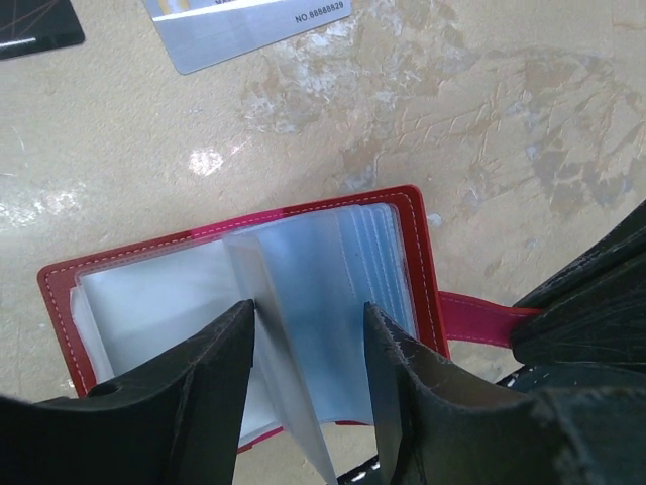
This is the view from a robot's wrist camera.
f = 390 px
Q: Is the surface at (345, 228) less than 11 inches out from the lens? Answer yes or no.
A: Yes
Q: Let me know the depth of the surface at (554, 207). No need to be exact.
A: 24 centimeters
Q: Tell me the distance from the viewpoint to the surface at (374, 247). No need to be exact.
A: 14 centimeters
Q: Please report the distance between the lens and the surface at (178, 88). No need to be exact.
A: 16 centimeters
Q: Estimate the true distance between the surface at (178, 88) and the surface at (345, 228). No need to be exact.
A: 9 centimeters
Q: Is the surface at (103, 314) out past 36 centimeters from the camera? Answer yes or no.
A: No
